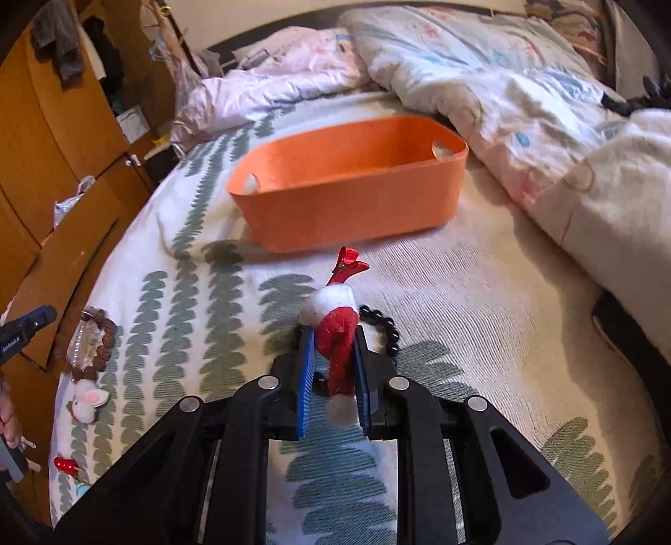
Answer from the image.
the orange basket at (348, 185) camera distance ... 6.4 in
camera range to point (399, 216) ... 7.6 in
point (398, 271) distance from lens ... 7.7 in
